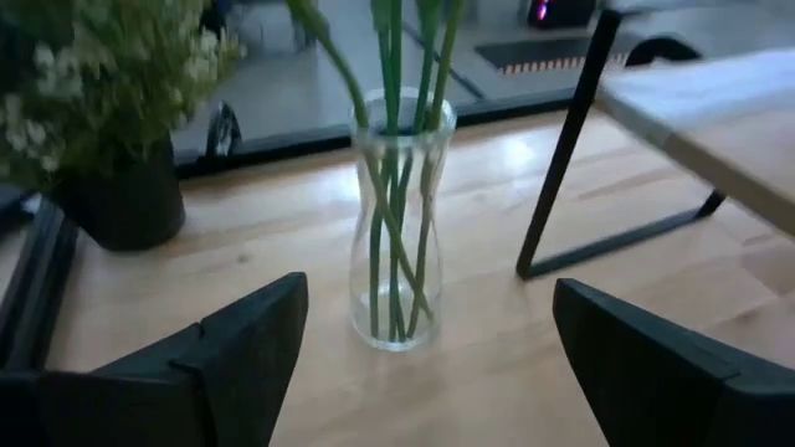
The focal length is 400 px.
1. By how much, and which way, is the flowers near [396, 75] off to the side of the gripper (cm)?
left: 1.2 cm
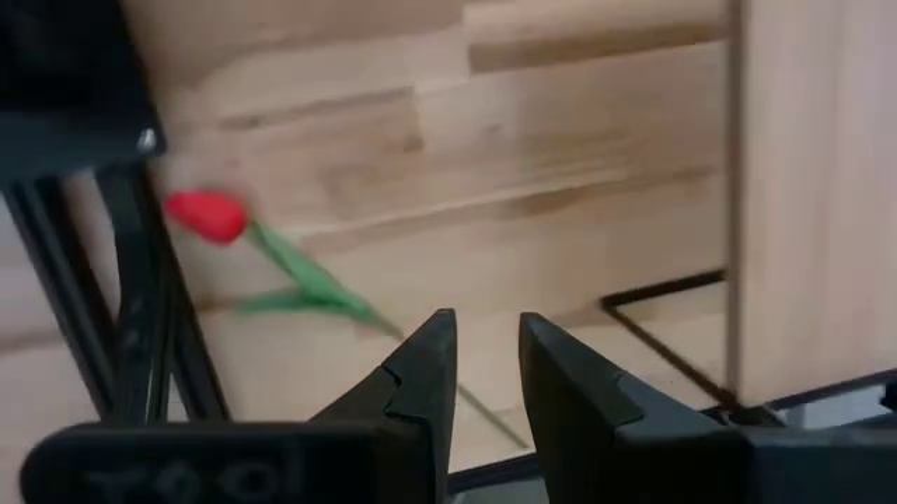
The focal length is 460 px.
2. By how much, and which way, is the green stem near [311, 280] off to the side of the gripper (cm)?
left: 11.3 cm
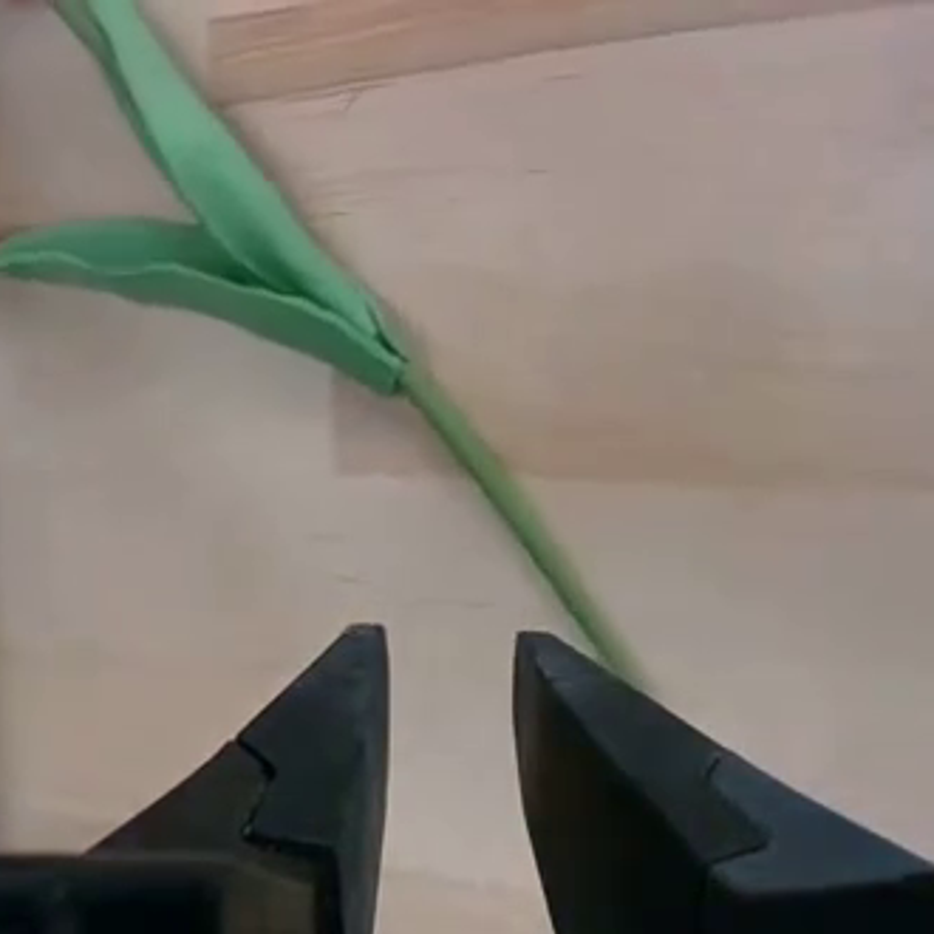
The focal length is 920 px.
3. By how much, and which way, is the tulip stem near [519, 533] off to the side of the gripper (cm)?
right: 1.7 cm
